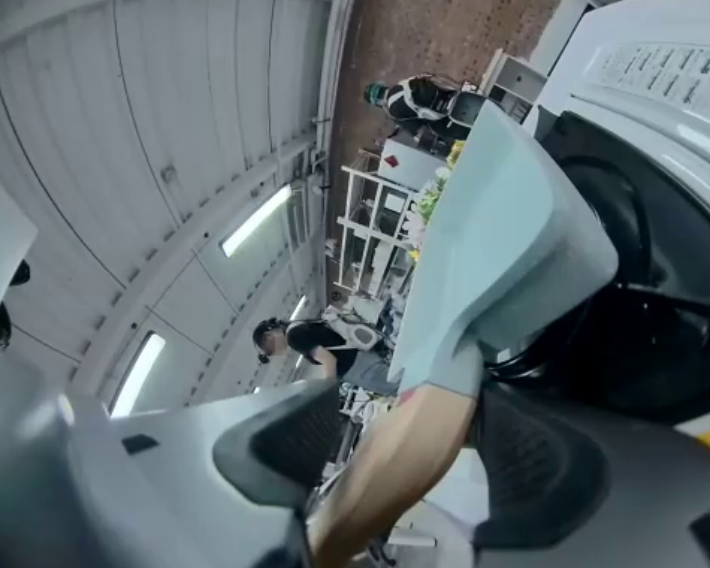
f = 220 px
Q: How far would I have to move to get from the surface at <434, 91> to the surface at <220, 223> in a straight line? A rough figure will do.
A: 2.7 m
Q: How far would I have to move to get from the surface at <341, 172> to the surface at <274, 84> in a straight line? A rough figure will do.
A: 1.8 m
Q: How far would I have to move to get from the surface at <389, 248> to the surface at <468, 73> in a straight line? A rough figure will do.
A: 2.9 m
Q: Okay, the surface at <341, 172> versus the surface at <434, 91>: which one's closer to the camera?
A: The surface at <434, 91>
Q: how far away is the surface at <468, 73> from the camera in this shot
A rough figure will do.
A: 1.9 m
